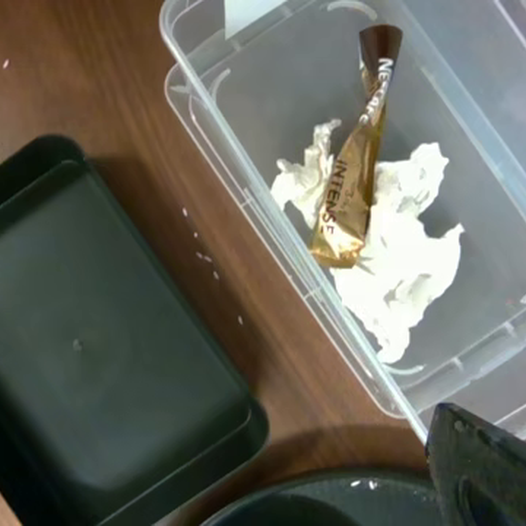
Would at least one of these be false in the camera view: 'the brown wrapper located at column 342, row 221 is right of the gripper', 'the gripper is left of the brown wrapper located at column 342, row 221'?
no
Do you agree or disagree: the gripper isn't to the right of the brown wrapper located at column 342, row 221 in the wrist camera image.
agree
